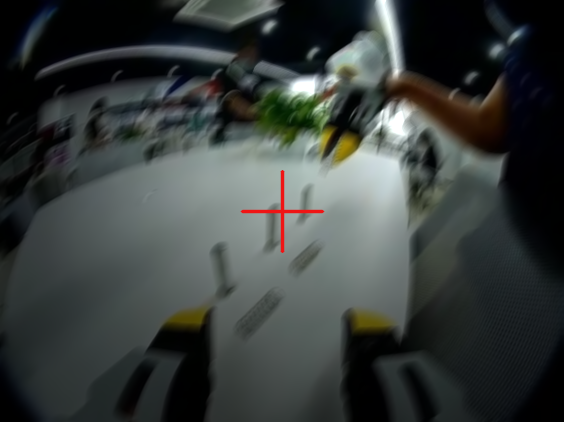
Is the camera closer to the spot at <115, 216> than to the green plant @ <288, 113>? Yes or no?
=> Yes.
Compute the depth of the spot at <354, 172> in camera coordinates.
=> 71.6 centimetres.
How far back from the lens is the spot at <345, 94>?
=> 25.4 centimetres.
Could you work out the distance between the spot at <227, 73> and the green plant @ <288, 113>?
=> 91.9 centimetres.
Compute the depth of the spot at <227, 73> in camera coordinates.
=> 121.4 centimetres.
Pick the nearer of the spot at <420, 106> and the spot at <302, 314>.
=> The spot at <302, 314>.
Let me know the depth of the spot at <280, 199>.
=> 42.7 centimetres.
